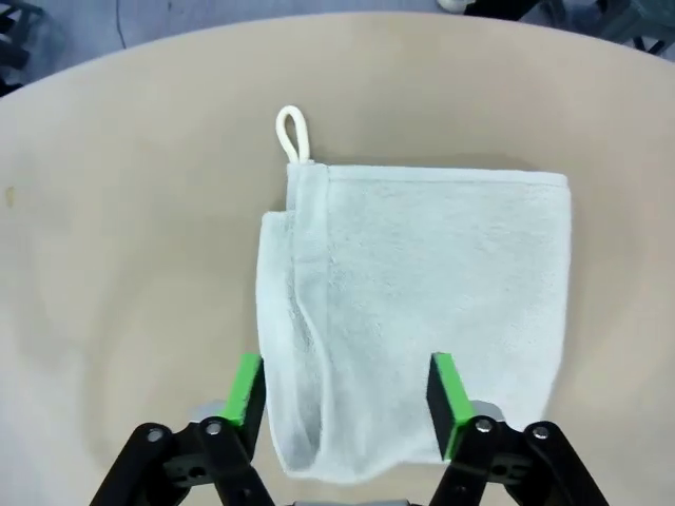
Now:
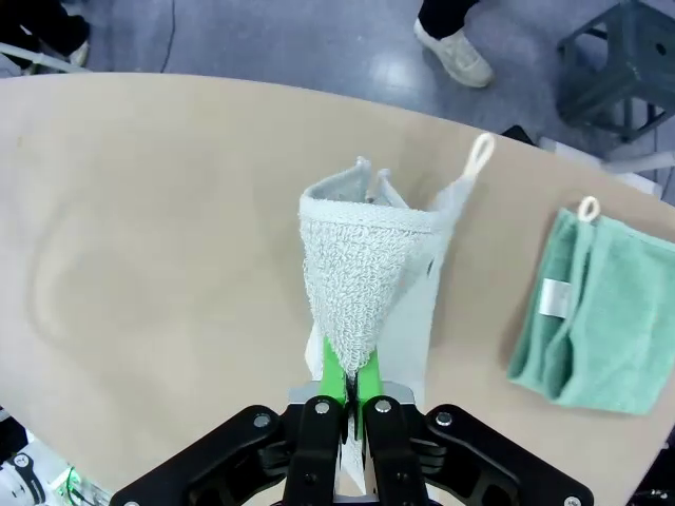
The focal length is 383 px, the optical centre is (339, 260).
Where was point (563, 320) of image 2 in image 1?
out of view
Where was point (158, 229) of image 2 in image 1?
[375, 255]
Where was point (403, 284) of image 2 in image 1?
moved
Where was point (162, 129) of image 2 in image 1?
[332, 86]
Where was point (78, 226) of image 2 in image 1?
[179, 298]
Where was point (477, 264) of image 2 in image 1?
out of view
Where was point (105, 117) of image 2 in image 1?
[191, 96]
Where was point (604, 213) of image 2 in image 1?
out of view
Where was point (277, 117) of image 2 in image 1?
[525, 49]
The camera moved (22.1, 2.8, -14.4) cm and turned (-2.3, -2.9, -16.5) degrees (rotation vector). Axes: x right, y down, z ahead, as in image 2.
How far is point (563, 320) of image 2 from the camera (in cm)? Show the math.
Same point in image 1: out of view, so can't triangulate
Estimated depth ≈ 29.1 cm
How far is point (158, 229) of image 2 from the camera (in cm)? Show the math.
Same point in image 1: (375, 255)
Lens distortion: too large to triangulate
Estimated depth ≈ 36.6 cm
